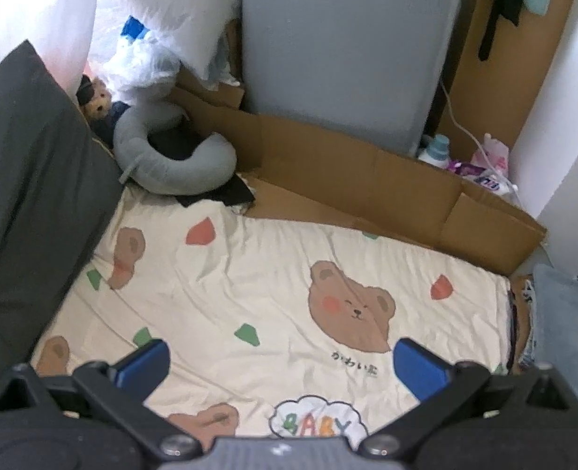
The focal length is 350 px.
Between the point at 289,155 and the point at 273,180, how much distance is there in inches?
3.73

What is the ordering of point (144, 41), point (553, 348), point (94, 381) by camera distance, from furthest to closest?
point (144, 41), point (553, 348), point (94, 381)

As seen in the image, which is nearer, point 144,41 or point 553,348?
point 553,348

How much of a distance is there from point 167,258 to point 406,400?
535 millimetres

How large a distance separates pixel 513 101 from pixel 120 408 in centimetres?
92.2

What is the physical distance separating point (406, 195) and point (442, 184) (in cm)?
8.8

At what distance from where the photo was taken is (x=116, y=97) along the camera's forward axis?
2.242ft

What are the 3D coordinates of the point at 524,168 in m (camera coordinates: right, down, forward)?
(0.561, -0.165, 0.671)

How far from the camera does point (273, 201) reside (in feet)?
2.734

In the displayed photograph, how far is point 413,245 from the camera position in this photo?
2.449 ft

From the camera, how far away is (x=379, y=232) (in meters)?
0.786

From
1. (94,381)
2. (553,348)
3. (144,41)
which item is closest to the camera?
(94,381)

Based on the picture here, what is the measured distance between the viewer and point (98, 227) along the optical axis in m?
0.617

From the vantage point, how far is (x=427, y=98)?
0.602 m

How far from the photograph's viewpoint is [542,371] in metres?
0.073

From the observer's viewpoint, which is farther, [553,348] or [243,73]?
[243,73]

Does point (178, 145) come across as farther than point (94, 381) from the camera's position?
Yes

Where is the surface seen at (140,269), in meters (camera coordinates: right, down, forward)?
(-0.299, 0.067, 0.649)

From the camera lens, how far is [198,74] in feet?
2.062

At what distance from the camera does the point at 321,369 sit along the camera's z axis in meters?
0.566

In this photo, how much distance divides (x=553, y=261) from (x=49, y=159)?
3.401 feet

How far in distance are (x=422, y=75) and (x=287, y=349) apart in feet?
1.832

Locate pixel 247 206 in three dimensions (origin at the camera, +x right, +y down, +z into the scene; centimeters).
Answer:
(-9.7, -6.6, 80.1)
